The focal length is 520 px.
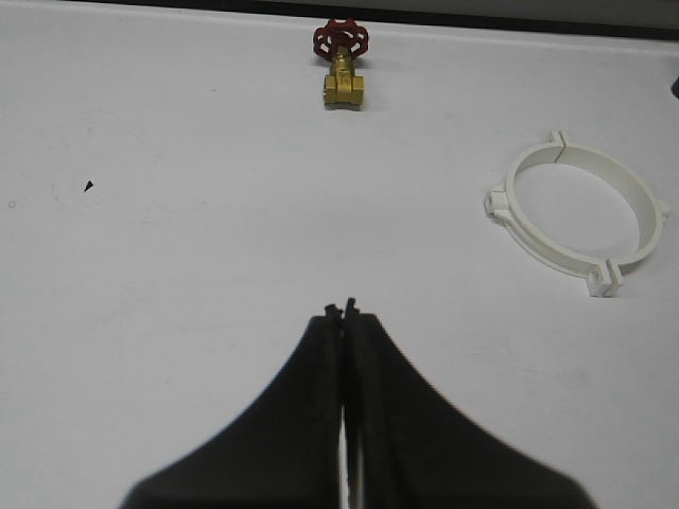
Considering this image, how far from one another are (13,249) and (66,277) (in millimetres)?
44

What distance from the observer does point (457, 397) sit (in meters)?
0.333

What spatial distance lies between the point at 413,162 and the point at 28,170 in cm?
30.1

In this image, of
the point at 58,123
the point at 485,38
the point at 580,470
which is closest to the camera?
the point at 580,470

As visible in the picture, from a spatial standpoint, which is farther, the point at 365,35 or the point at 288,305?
the point at 365,35

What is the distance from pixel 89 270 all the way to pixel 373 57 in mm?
326

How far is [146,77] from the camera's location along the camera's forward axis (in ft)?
1.528

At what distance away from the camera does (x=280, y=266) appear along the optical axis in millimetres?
373

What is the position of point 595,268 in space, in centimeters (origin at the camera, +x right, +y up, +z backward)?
(18.8, -2.8, -38.5)

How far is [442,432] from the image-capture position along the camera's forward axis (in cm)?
7.3

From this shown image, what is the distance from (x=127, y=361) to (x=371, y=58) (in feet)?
1.161

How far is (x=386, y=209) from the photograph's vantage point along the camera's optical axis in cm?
41.1

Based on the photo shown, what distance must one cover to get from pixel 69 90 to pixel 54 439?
0.289 meters

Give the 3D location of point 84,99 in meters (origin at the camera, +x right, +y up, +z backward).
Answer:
(-0.216, 0.111, -0.443)

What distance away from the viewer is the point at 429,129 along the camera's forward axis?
0.466 meters

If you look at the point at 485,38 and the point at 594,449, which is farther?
the point at 485,38

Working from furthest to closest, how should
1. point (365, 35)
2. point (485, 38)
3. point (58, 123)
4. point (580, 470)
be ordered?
point (485, 38) → point (365, 35) → point (58, 123) → point (580, 470)

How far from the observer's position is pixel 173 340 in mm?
334

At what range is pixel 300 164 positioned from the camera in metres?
0.428

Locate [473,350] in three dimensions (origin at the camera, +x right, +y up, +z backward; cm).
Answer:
(9.0, -8.1, -35.2)

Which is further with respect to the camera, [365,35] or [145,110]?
[365,35]

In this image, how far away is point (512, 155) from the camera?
1.510ft

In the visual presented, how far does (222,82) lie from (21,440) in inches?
12.53
